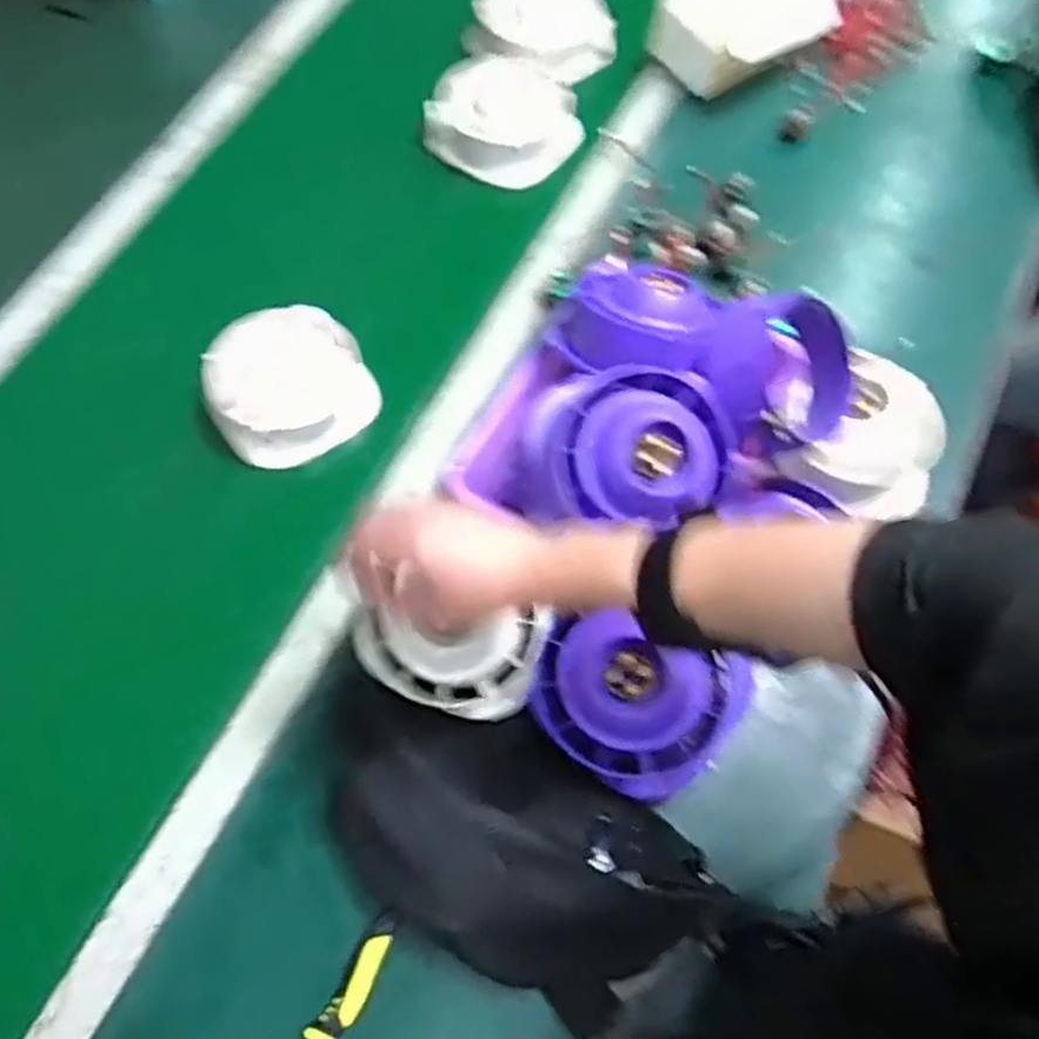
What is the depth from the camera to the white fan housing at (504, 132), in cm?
95.5
